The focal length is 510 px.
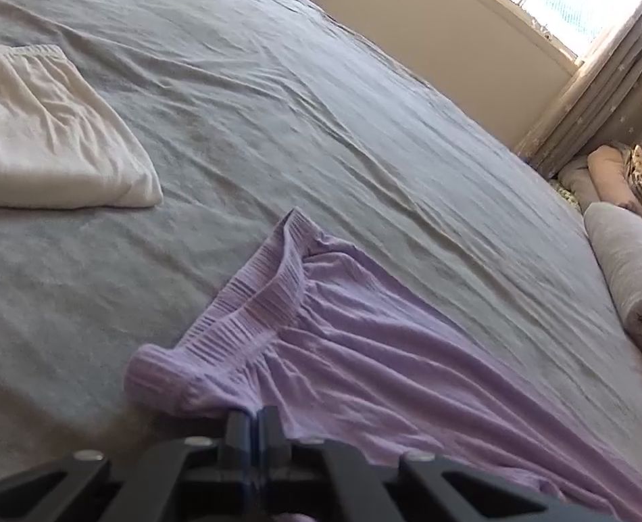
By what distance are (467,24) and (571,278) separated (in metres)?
1.941

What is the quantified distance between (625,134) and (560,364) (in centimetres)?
228.1

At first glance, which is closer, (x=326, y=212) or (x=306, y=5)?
(x=326, y=212)

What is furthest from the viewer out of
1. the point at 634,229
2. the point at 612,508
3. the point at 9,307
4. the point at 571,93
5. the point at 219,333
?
the point at 571,93

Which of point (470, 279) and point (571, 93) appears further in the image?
point (571, 93)

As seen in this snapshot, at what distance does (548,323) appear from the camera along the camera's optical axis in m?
0.575

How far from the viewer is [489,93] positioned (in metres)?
2.409

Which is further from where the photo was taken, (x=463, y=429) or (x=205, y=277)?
(x=463, y=429)

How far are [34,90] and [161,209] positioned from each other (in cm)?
12.5

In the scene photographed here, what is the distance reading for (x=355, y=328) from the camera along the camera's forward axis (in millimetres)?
315

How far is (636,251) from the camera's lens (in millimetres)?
954

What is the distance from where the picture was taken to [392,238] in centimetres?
46.8

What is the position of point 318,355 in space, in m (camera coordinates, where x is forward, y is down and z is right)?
(0.268, 0.050, -0.001)

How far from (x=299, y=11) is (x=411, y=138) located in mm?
665

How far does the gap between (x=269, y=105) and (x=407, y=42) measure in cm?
215.7

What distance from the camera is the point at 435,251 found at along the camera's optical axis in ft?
1.655

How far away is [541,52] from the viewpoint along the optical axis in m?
2.258

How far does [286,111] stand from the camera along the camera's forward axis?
21.76 inches

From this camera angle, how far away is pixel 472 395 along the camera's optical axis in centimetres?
34.7

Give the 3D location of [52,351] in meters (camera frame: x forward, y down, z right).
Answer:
(0.178, 0.035, -0.106)

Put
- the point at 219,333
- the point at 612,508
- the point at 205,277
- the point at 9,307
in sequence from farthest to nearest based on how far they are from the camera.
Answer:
the point at 612,508 → the point at 205,277 → the point at 219,333 → the point at 9,307

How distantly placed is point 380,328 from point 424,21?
243.3 cm

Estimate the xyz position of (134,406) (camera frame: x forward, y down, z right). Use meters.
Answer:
(0.185, 0.058, -0.073)
